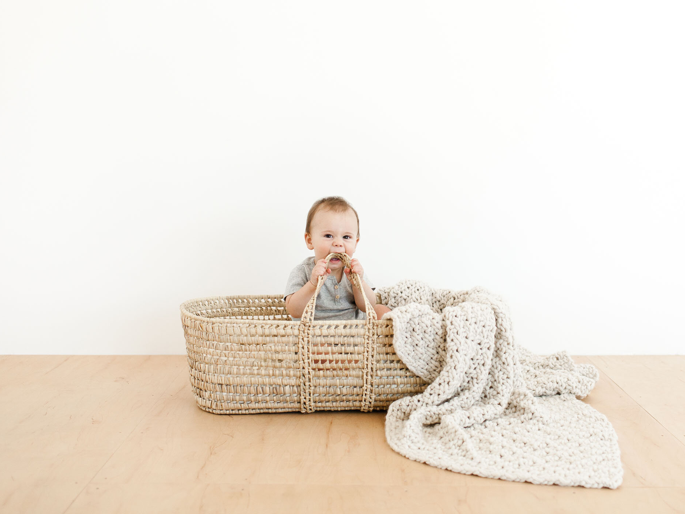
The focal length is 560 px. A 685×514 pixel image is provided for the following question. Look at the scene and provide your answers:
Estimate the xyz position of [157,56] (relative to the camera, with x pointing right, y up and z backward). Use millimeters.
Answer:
(-655, 709, -1979)

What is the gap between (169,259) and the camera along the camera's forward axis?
6.71ft

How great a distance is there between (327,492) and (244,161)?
1.28 metres

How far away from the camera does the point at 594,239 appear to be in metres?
2.06

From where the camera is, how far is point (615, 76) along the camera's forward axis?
79.0 inches

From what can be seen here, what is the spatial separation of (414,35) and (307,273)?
3.09ft

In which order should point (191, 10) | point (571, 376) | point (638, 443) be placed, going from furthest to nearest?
point (191, 10) → point (571, 376) → point (638, 443)

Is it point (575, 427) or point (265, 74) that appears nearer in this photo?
point (575, 427)

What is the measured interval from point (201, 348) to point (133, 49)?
1164mm

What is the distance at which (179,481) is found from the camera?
1.10 meters

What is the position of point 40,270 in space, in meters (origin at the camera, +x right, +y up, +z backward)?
(-1.10, -0.05, -2.05)

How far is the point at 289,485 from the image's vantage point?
108cm

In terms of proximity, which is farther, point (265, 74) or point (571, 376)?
point (265, 74)

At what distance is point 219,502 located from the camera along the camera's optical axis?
1020 millimetres

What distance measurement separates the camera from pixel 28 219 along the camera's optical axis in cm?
203

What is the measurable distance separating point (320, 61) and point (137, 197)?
816mm

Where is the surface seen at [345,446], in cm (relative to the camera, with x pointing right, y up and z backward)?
(1, -43, -126)

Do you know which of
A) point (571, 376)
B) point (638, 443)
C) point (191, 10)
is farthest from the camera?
point (191, 10)

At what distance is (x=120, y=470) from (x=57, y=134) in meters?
1.35

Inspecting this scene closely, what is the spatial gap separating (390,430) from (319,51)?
1.33 m

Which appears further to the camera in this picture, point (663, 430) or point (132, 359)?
point (132, 359)

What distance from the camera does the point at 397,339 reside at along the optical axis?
1366 mm

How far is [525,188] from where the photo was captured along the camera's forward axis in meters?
2.04
